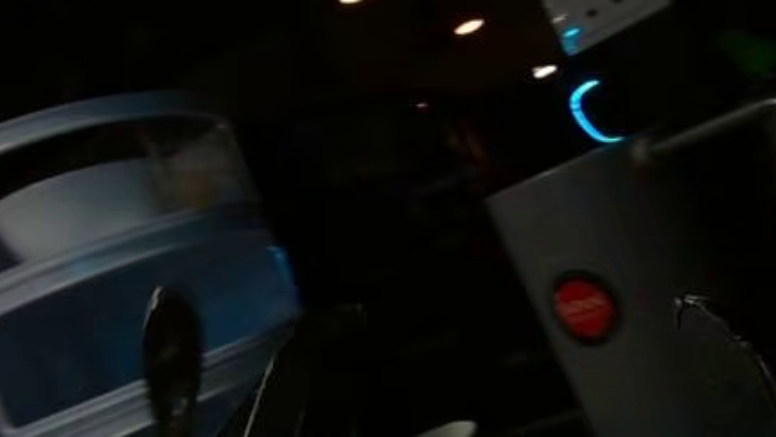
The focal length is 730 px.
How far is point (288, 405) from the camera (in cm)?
7.8
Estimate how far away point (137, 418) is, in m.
0.49
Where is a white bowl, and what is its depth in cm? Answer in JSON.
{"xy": [65, 211], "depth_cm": 53.0}
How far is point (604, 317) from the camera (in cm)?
43.3
